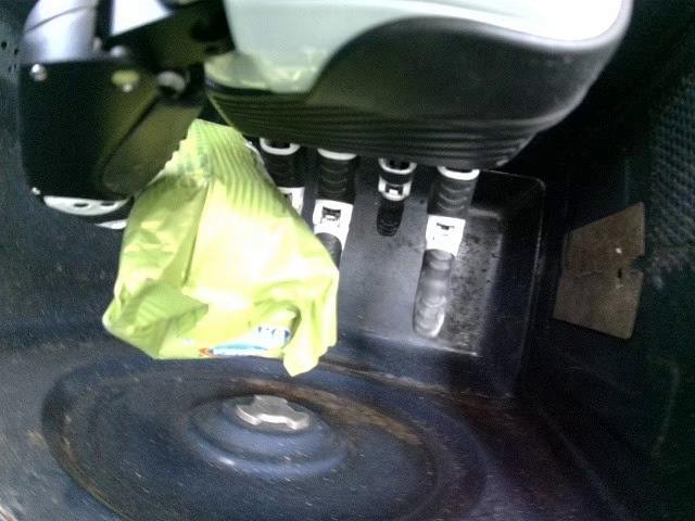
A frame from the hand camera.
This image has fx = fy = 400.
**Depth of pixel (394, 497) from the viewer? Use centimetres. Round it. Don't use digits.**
fifteen centimetres

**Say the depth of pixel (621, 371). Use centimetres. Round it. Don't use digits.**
thirteen centimetres

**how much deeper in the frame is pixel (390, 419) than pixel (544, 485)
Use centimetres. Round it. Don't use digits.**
ten centimetres

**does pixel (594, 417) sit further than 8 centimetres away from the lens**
yes

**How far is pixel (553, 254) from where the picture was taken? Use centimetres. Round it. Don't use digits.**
twenty-seven centimetres

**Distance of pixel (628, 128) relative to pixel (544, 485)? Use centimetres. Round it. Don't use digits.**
seventeen centimetres

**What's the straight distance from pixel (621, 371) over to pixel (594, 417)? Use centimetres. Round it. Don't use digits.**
three centimetres

